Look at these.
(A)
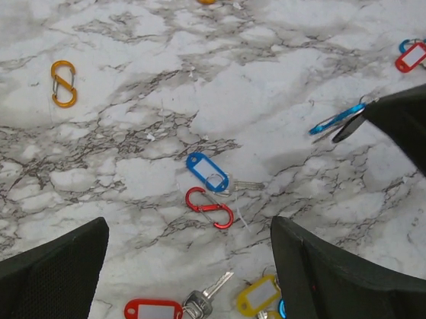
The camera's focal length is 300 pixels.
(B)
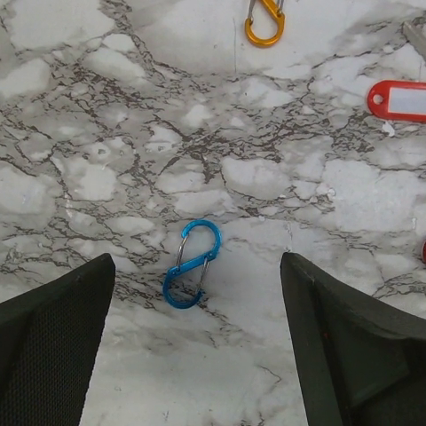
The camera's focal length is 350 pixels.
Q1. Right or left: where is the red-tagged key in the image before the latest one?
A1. left

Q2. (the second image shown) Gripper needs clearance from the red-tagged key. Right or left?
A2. left

